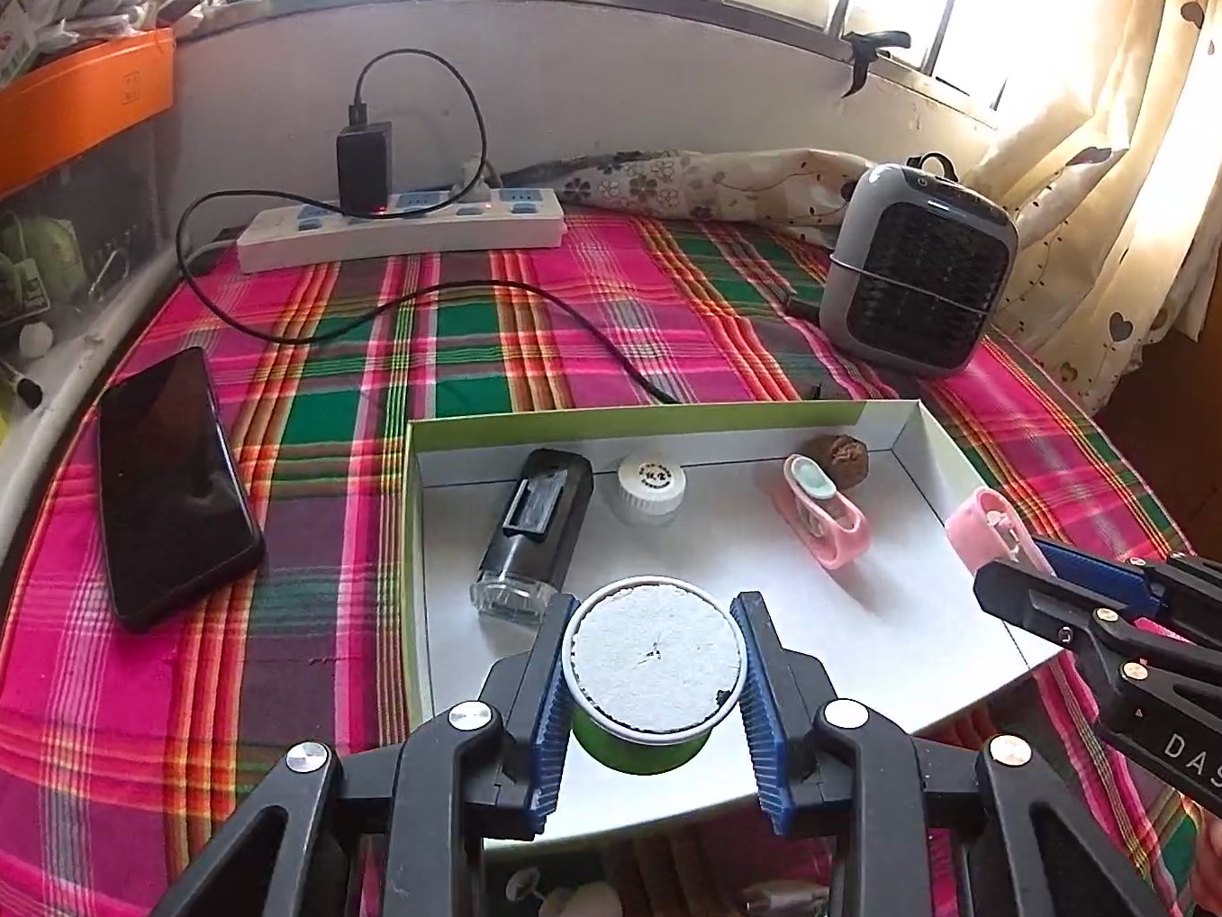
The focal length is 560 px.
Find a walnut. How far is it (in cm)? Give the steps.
Position in the image: (841, 454)
Edge pixels: (819, 435), (864, 479)
Apparent size = sqrt((864 - 819)^2 + (479 - 435)^2) = 63 px
True size ≈ 2.9 cm
Depth = focal length * true size / apparent size = 560 * 2.9 / 63 = 25.8 cm
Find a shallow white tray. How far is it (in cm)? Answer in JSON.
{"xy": [929, 433], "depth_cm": 25.6}
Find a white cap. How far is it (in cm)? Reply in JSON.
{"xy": [652, 487], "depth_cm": 20.9}
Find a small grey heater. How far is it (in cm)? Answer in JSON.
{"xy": [925, 280], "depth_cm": 30.3}
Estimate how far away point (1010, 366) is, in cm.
42.4
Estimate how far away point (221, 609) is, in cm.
15.4
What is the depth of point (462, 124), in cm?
41.0
